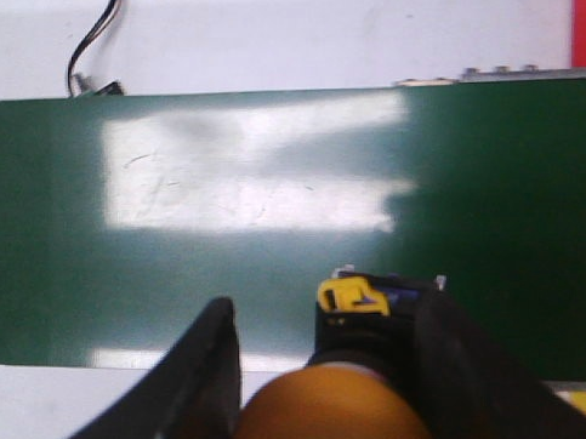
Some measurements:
Would pixel (252, 175) be more than 44 cm from the camera in this shot? (Y/N)
Answer: N.
Tell me which of pixel (0, 348) and pixel (400, 269) is more distant from the lens. Tell me briefly.
Answer: Farther: pixel (0, 348)
Depth check: which is nearer the camera, pixel (186, 298) or pixel (225, 27)? Tell me briefly.
Answer: Closer: pixel (186, 298)
Can you tell how far pixel (142, 103) is from the camera? Tell me briefly.
Answer: Around 32.7 cm.
Quick one: depth of pixel (149, 1)? Tell me briefly.
Answer: About 40.1 cm.
Please determine how far apart pixel (400, 269) and pixel (225, 27) are. Tell me briefly.
Answer: Close to 20.3 cm.
Estimate the real-world distance between pixel (0, 348) and pixel (252, 175). Tell me briefly.
Answer: Looks like 17.4 cm.
